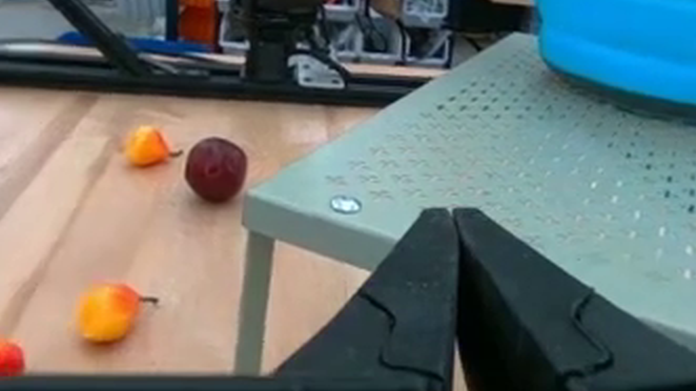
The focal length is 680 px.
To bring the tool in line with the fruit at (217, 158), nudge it left.
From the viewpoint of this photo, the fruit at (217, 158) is fifty centimetres away.
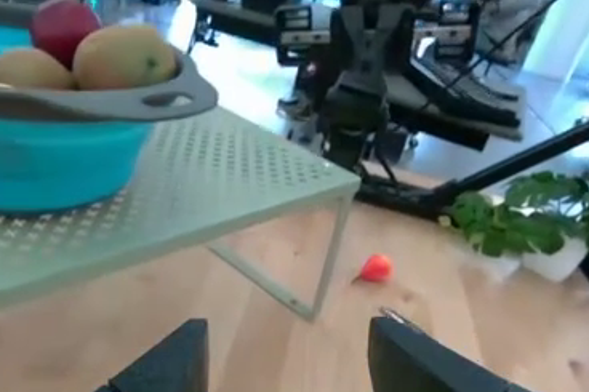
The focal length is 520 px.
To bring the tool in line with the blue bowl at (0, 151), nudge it left.
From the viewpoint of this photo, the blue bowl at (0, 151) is twenty-three centimetres away.
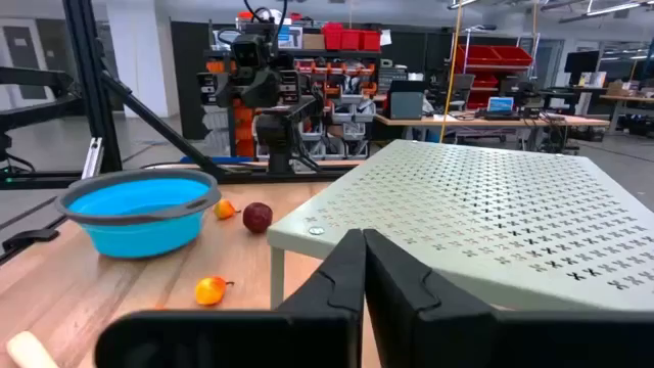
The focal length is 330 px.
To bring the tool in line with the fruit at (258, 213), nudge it left.
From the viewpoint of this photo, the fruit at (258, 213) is fifty centimetres away.
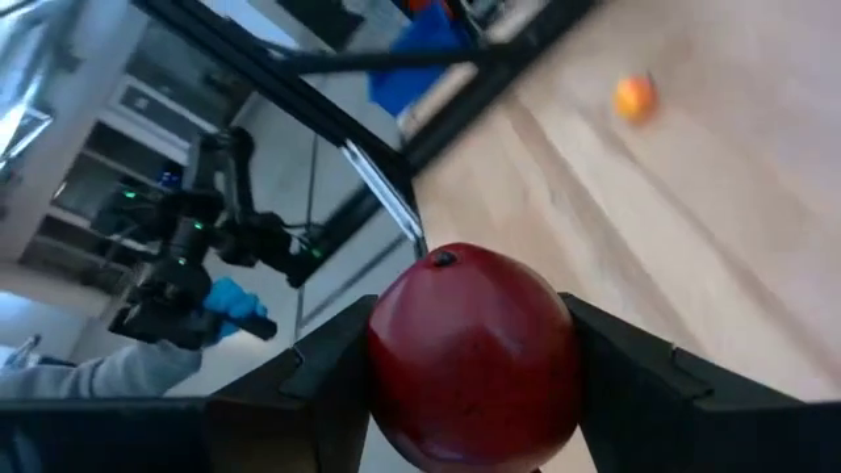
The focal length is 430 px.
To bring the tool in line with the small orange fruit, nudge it right.
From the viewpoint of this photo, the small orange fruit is thirty-six centimetres away.
